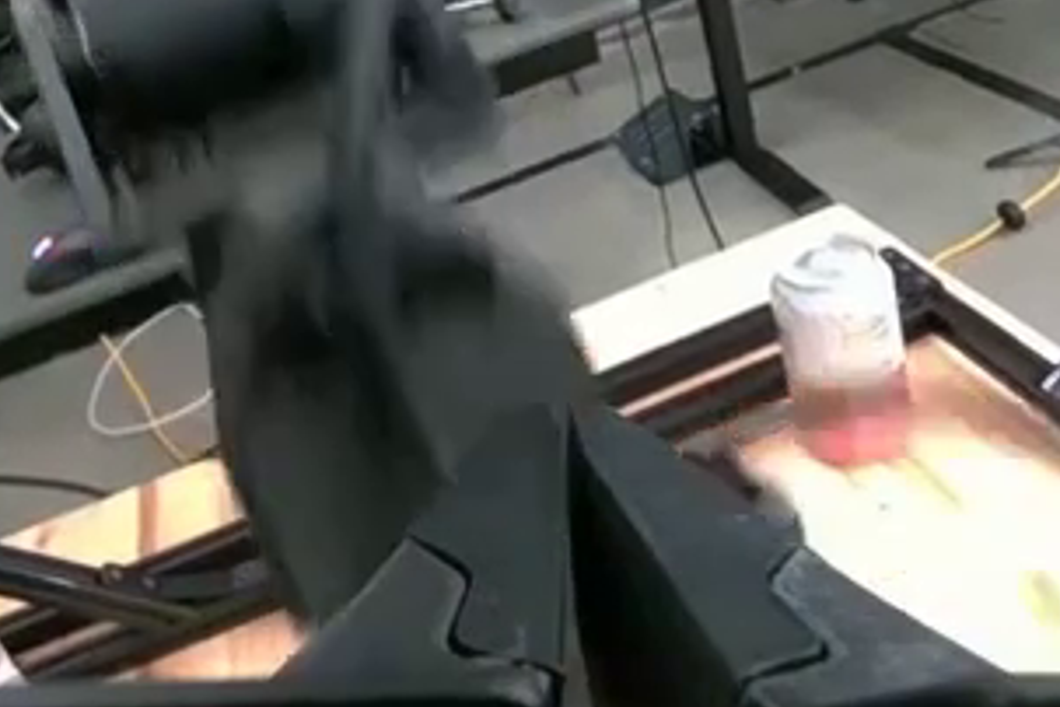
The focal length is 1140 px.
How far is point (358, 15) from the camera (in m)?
0.228
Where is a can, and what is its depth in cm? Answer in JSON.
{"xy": [834, 302], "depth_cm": 60.6}
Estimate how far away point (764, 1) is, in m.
3.705
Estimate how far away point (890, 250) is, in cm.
79.4
